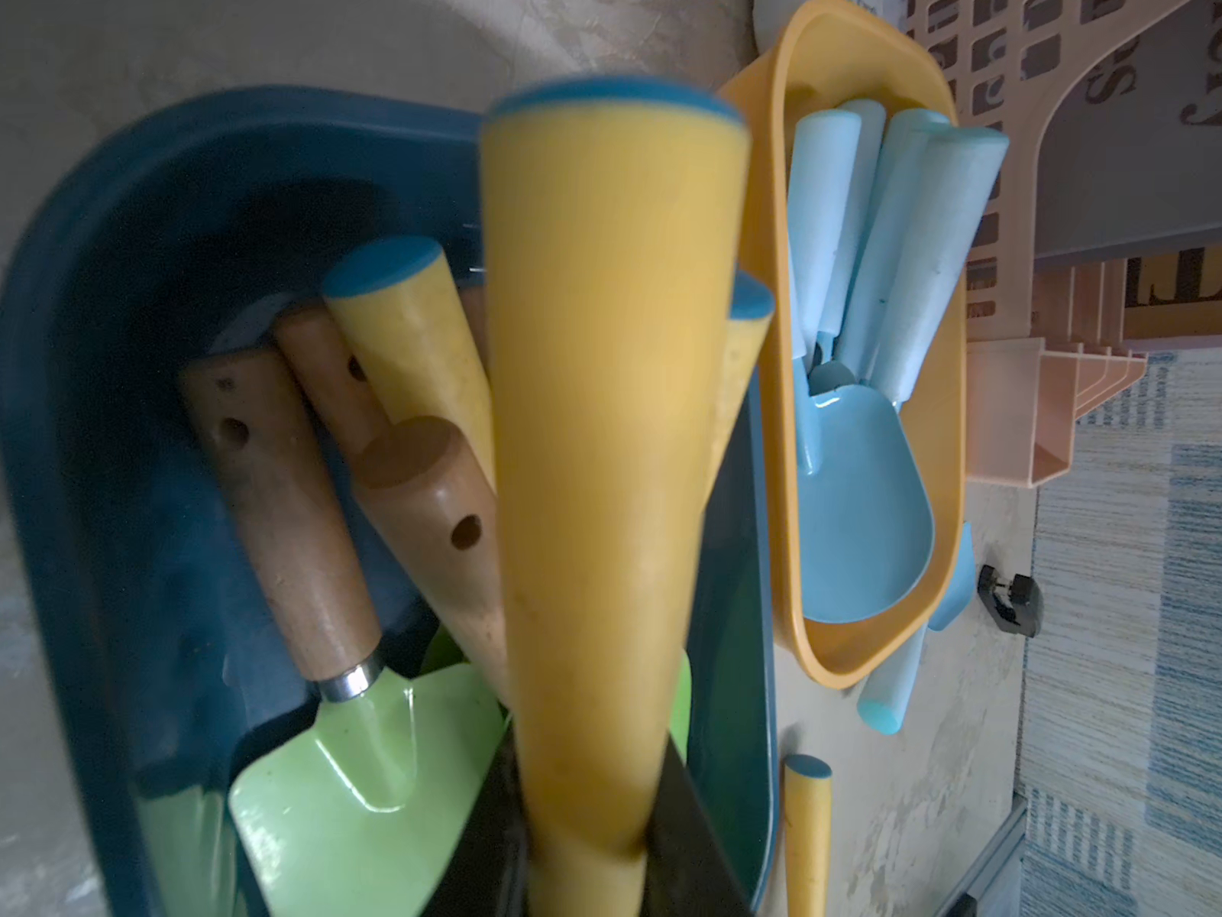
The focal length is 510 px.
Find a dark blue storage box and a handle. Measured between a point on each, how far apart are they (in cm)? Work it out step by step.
Dark blue storage box: pixel (273, 176), depth ≈ 9.6 cm
Handle: pixel (243, 399), depth ≈ 11.3 cm
Gap across the image ≈ 4.1 cm
Depth gap = 11.3 - 9.6 = 1.7 cm
Total distance = sqrt(gap across the image^2 + depth gap^2) = sqrt(4.1^2 + 1.7^2) = 4.4 cm
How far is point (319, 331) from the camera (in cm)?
11.2
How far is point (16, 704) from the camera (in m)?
0.115
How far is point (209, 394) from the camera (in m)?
0.111
